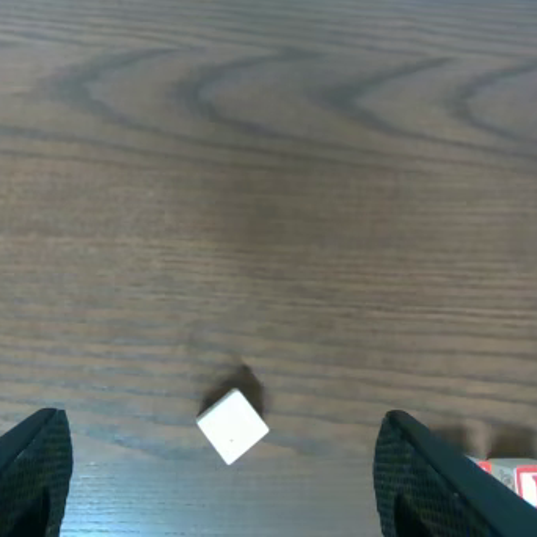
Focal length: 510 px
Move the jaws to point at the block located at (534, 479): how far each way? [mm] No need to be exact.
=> right by 184mm; down by 174mm
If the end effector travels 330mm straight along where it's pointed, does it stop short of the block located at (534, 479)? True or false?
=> false
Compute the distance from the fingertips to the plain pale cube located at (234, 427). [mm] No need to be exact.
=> 206mm
